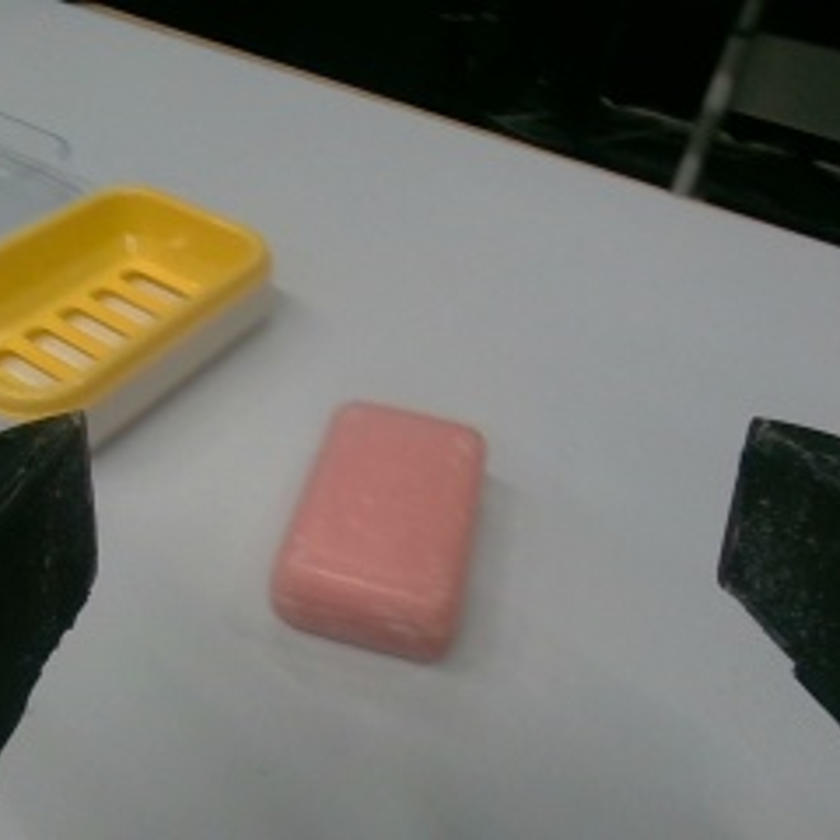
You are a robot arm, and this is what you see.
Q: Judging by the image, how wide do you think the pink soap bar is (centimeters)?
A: 4.9 cm
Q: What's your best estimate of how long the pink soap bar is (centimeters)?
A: 7.5 cm
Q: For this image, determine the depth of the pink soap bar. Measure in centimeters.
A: 20.9 cm
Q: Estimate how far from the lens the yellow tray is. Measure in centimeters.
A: 30.6 cm
